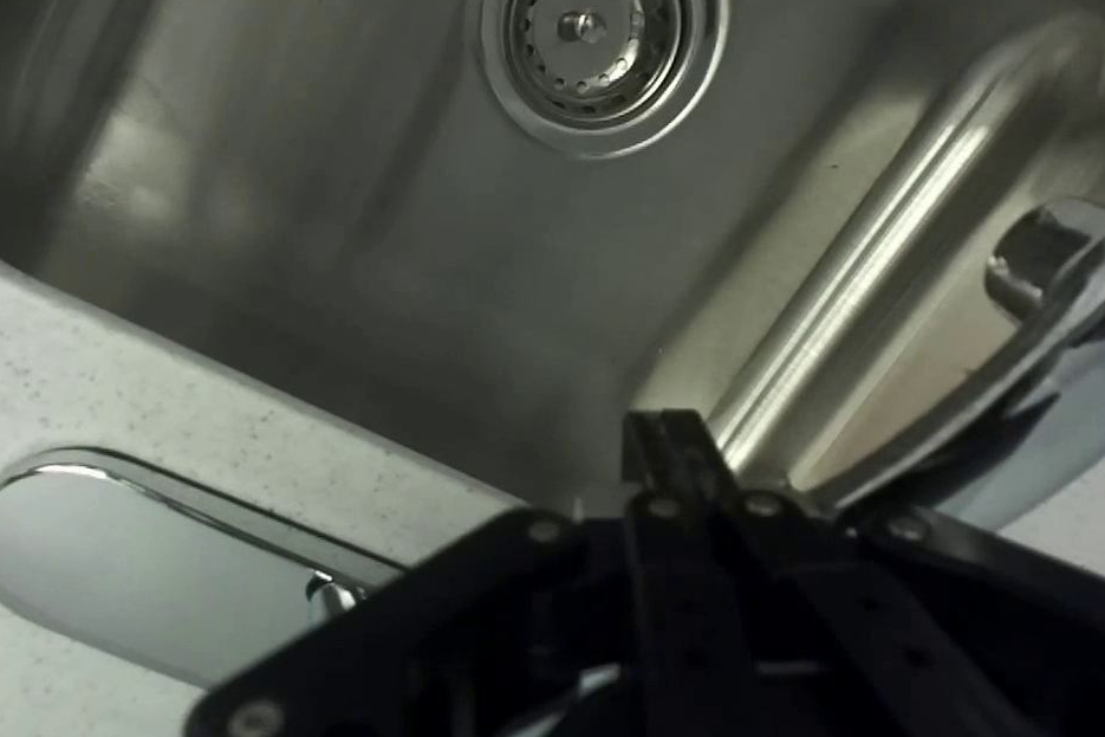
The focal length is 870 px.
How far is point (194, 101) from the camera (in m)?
0.37
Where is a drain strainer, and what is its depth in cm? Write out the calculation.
Pixel: (603, 5)
Edge pixels: (483, 43), (720, 43)
Size in pixels = 720 - 483 = 237 px
Actual size ≈ 11.3 cm
Distance = focal length × actual size / size in pixels = 870 × 11.3 / 237 = 41.5 cm
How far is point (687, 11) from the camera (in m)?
0.40
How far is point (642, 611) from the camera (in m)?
0.10
